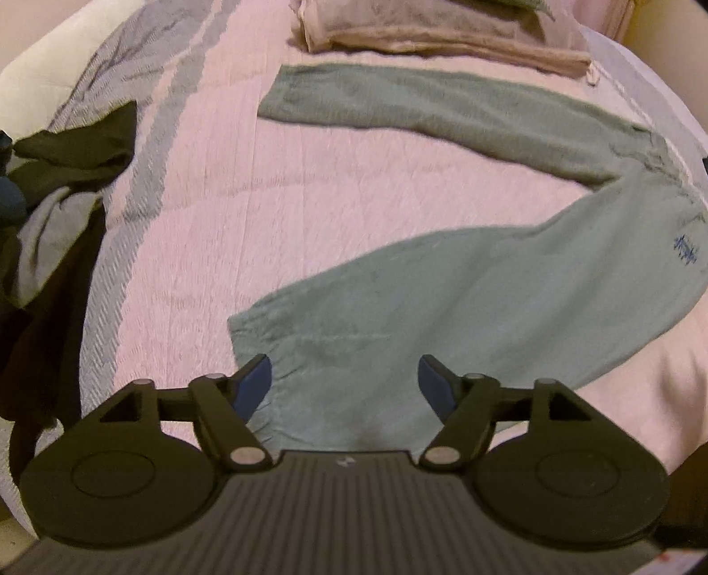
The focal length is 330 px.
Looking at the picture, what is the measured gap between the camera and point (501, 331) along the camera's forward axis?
11.63 inches

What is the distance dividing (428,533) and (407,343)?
0.824 ft

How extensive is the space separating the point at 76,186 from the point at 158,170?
15.5 centimetres

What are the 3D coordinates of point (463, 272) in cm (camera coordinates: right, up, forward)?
(11.2, 1.5, 32.7)

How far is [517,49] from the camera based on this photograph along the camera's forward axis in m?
0.54

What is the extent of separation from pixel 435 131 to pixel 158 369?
0.47m

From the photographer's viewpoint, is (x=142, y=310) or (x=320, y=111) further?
(x=320, y=111)

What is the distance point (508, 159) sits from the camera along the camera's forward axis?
435mm

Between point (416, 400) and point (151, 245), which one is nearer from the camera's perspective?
point (416, 400)

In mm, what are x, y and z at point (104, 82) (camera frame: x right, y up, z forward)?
(-615, 507, 524)

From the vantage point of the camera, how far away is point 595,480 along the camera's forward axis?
0.144ft

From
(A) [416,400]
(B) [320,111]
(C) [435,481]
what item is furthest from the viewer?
(B) [320,111]

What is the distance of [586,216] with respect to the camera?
37.3cm

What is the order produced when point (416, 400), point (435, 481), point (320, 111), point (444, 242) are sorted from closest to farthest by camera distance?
point (435, 481) → point (416, 400) → point (444, 242) → point (320, 111)

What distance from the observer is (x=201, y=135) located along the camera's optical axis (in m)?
0.45

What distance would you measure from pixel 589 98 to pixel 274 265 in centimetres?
78.5

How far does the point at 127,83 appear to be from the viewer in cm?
52.2

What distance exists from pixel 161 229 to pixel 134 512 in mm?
407

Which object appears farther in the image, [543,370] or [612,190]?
[612,190]

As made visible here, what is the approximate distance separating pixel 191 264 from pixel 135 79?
23.18 inches

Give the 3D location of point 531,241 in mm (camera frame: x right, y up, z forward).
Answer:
(216, 55, 360)

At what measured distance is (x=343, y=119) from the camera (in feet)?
1.47

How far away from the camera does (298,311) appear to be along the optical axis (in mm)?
310
